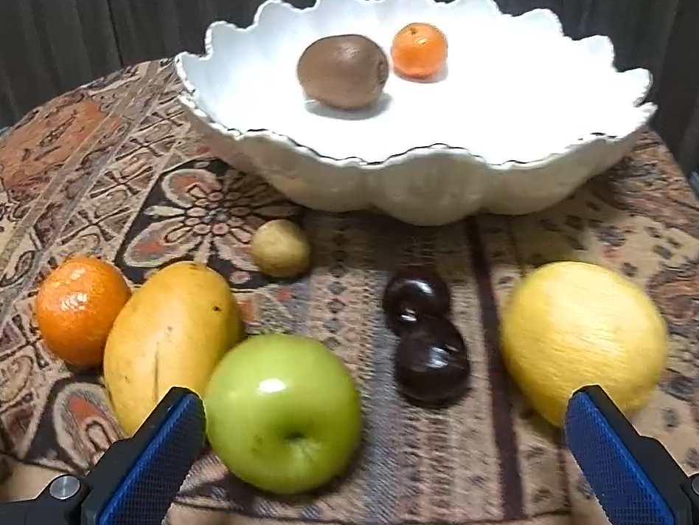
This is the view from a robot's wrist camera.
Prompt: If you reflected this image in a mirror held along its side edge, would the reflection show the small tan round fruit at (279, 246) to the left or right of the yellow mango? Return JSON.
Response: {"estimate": "left"}

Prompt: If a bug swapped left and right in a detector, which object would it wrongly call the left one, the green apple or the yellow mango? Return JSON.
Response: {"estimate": "the green apple"}

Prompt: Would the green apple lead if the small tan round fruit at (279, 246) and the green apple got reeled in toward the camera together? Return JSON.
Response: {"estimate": "yes"}

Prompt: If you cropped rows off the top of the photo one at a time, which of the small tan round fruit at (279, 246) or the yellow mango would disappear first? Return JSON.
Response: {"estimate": "the small tan round fruit"}

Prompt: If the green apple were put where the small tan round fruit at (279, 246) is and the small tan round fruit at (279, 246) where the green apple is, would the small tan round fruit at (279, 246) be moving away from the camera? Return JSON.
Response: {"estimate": "no"}

